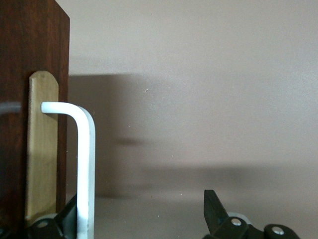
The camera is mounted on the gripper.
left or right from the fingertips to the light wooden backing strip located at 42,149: left
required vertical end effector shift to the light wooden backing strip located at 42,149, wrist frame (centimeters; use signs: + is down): -4.6
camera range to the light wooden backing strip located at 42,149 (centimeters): 12.9
